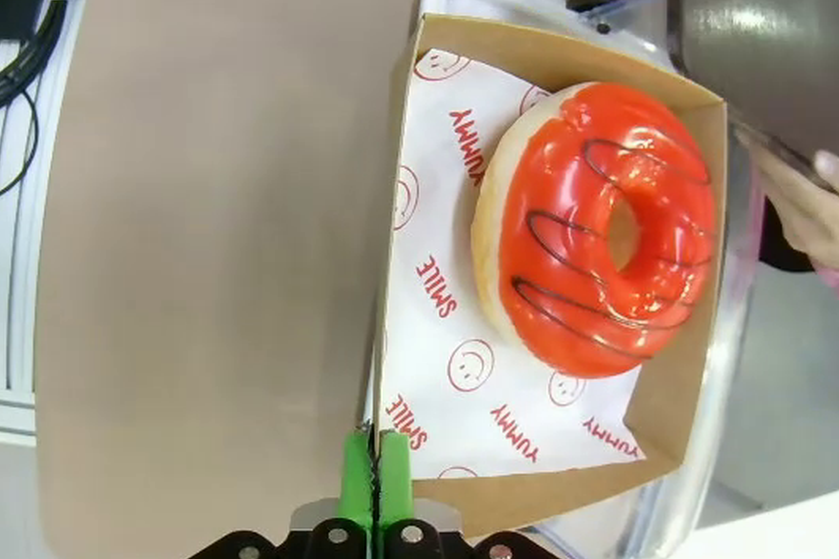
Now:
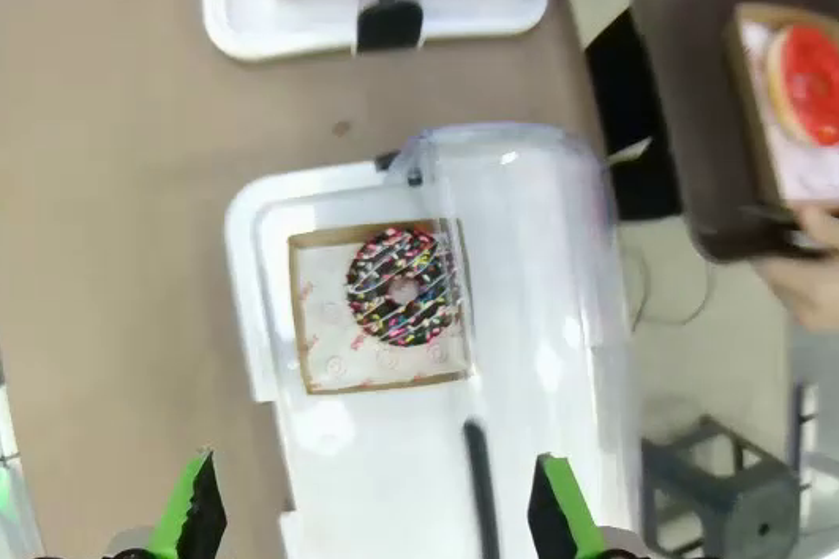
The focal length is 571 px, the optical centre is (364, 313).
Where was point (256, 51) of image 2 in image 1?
out of view
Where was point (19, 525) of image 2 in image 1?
out of view
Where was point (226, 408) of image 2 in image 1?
[349, 171]
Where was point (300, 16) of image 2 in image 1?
out of view
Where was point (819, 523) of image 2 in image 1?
hidden
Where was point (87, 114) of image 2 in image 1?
out of view
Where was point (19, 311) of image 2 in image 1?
out of view
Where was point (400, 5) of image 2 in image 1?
out of view
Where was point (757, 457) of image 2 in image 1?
hidden
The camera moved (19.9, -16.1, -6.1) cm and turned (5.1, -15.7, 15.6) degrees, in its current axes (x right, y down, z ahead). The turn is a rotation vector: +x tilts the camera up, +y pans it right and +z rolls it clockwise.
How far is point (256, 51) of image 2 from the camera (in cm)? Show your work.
Match in image 1: out of view, so can't triangulate
Depth by eye ≈ 44.1 cm
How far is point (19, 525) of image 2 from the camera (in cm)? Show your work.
Match in image 1: out of view, so can't triangulate
Depth by eye ≈ 60.6 cm
